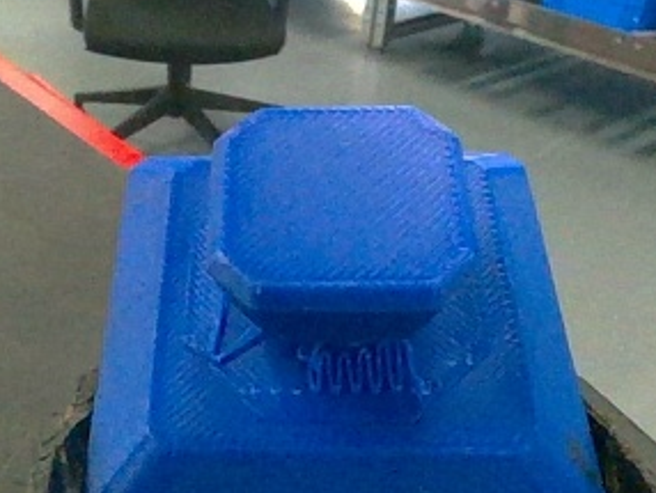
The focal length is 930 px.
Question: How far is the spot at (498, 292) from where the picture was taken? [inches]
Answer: Estimated at 3.4 in.

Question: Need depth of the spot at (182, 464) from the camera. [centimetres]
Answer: I'd estimate 7.5 cm.

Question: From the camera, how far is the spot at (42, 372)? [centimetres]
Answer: The camera is 50.8 cm from the spot at (42, 372).

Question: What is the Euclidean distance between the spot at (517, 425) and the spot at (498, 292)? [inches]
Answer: Around 0.5 in, point to point.

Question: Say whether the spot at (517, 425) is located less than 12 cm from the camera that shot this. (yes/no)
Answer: Yes

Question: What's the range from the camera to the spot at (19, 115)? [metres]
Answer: Close to 0.803 m.

